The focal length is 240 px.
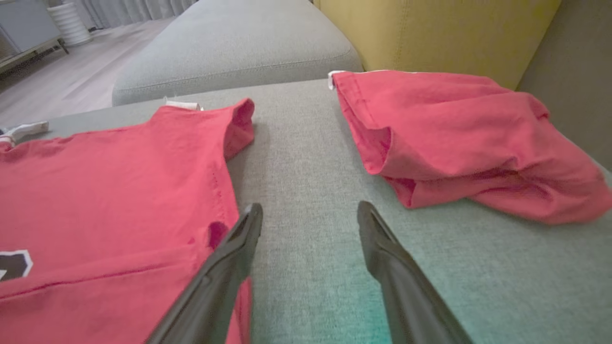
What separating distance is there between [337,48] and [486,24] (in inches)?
10.46

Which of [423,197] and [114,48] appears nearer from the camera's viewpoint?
[423,197]

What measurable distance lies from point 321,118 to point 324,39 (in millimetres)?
387

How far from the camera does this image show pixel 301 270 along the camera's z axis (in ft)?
0.413

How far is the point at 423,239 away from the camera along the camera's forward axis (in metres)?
0.135

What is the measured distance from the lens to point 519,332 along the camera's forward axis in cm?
10.3

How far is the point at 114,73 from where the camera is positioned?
1544 mm

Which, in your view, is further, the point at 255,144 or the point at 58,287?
the point at 255,144

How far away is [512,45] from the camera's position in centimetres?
40.8

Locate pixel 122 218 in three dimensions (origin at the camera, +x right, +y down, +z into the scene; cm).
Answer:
(-12.2, 1.8, 15.3)

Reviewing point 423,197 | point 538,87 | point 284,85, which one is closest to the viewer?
point 423,197

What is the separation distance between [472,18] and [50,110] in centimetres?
192.6

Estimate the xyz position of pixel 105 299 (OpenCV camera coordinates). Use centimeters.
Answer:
(-9.9, 5.4, 11.2)

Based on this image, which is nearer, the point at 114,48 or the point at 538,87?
the point at 538,87

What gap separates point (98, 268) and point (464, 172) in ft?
0.678

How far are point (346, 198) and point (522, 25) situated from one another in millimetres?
508

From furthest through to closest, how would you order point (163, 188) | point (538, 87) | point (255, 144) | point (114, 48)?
point (114, 48) → point (538, 87) → point (255, 144) → point (163, 188)

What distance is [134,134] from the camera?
216 mm

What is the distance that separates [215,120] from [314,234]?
132 mm

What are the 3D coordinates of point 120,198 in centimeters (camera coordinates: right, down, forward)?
(-13.3, 0.5, 16.5)

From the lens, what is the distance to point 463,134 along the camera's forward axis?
0.142 meters

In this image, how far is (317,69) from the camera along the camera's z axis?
0.475m

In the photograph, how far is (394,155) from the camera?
0.425 feet
